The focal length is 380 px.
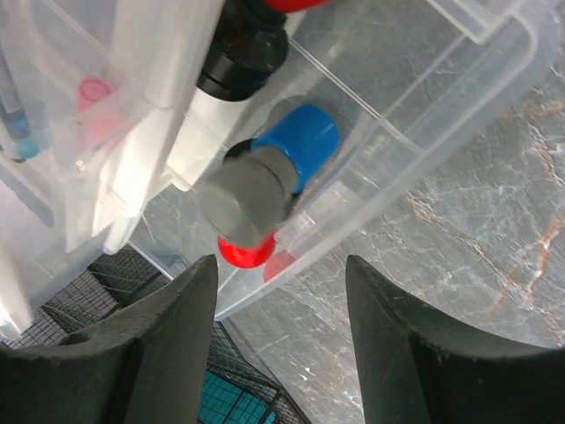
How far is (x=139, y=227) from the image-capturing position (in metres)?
0.387

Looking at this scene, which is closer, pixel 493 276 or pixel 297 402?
pixel 493 276

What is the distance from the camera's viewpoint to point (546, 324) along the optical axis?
185mm

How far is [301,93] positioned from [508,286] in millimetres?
137

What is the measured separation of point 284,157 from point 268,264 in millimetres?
158

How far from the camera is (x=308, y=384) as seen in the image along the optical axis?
1.346 feet

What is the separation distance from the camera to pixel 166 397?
0.275 feet

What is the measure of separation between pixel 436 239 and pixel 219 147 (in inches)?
5.32

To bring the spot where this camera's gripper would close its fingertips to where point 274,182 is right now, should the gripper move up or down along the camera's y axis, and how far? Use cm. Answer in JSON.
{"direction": "up", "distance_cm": 3.0}

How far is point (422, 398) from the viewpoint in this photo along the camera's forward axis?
0.218ft

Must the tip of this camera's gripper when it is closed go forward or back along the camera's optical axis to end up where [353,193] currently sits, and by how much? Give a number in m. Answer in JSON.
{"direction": "forward", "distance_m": 0.051}

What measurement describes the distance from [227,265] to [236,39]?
0.767 feet

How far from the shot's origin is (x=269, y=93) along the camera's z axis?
0.189 meters

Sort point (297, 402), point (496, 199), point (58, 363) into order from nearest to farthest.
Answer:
point (58, 363) → point (496, 199) → point (297, 402)

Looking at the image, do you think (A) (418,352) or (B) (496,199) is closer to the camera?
(A) (418,352)

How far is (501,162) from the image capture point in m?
0.147

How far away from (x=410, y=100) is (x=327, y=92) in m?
0.038

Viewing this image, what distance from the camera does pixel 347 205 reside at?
20.8 centimetres

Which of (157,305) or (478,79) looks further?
(478,79)

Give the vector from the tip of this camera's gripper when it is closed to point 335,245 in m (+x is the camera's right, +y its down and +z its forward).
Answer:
(0.033, 0.001, 0.086)

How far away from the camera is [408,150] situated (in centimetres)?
16.7

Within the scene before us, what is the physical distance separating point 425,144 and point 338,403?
12.99 inches

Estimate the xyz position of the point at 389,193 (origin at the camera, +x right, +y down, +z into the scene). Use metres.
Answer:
(0.053, -0.009, 0.187)

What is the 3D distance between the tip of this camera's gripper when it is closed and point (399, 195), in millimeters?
72

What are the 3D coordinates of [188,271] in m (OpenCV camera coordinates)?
(-0.029, 0.019, 0.119)

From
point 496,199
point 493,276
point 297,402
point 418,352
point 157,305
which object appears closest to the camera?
point 418,352

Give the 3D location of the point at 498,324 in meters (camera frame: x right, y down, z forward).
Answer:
(0.116, 0.060, 0.202)
